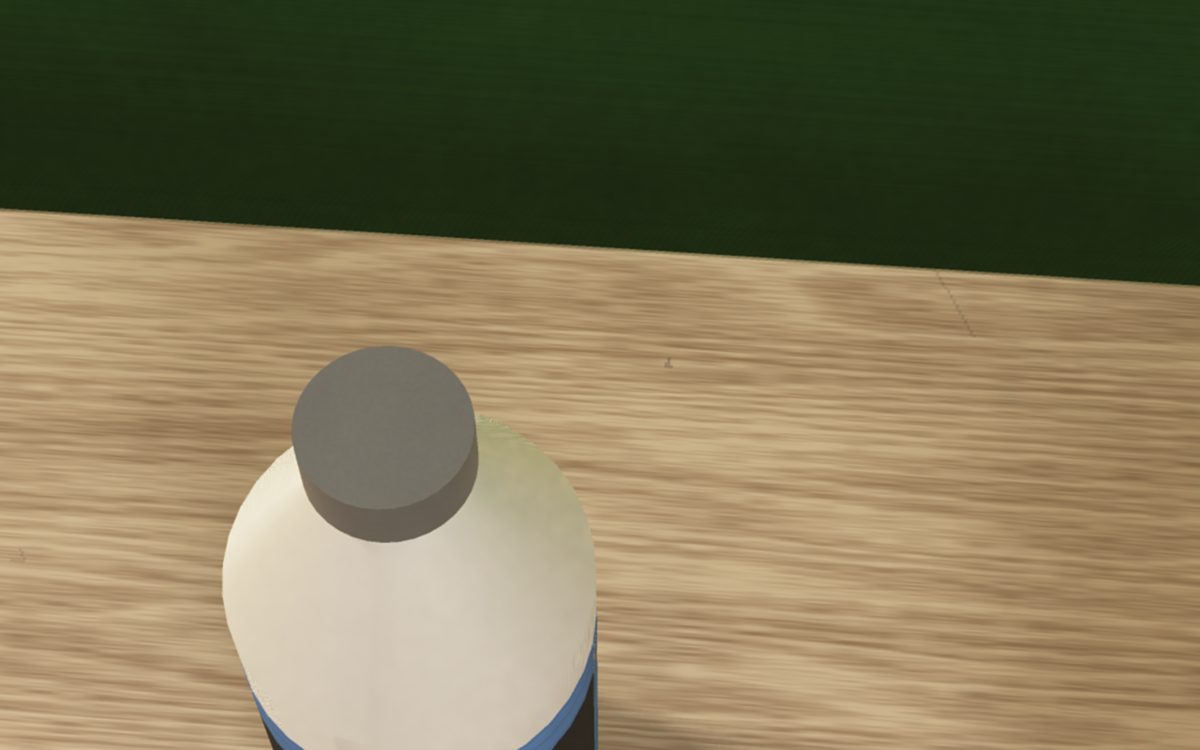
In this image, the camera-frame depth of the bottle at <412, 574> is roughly 40.6 cm.
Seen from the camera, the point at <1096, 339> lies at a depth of 61.7 cm.
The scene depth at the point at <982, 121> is 88.1 cm.
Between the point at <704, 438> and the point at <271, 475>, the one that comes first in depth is the point at <271, 475>.
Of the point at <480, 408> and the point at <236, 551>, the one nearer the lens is the point at <236, 551>.
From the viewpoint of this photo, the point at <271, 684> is 43.0 cm away.
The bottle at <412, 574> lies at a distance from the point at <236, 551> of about 4.7 cm.
